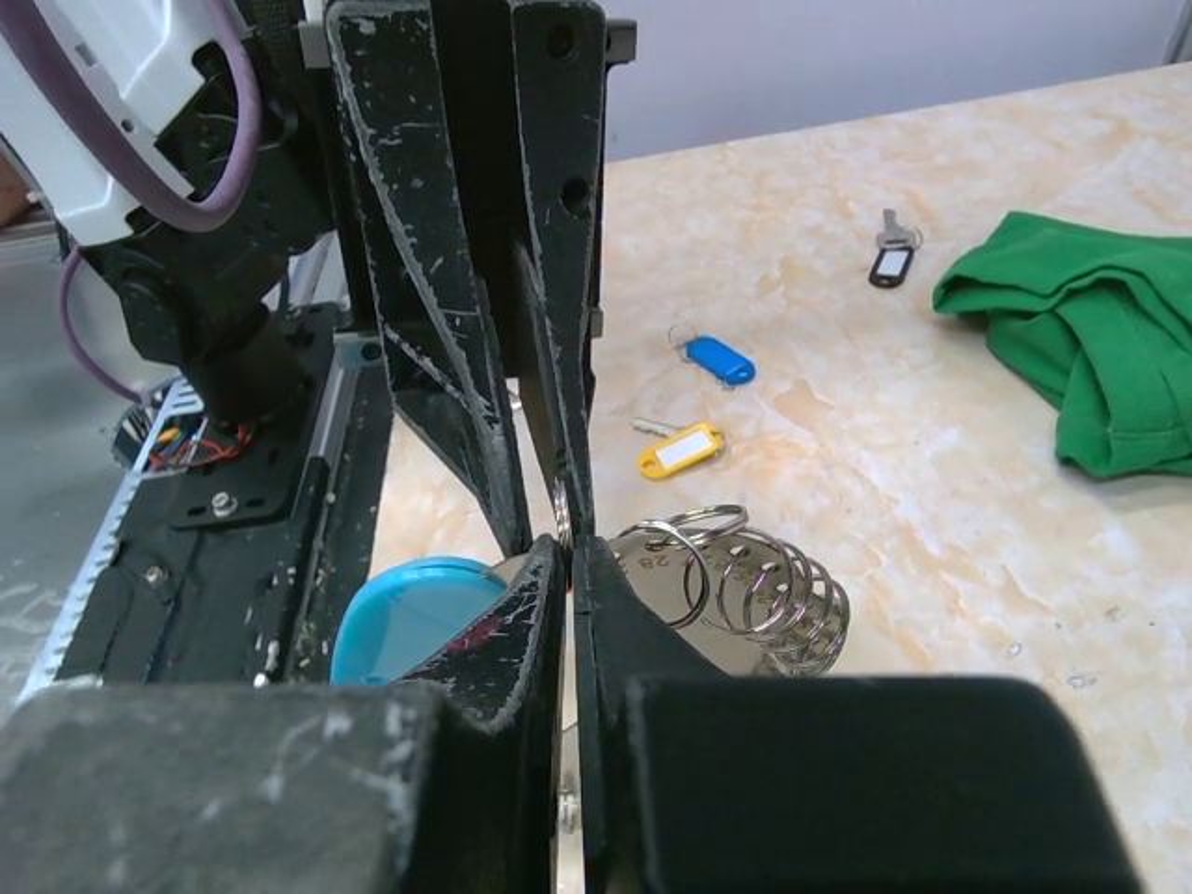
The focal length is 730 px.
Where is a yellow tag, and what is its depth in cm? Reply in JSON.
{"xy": [697, 442], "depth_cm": 39.5}
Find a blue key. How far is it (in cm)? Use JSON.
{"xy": [710, 352], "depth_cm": 44.4}
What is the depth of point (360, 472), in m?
0.447
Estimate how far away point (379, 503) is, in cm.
42.3
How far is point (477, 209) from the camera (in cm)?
18.1
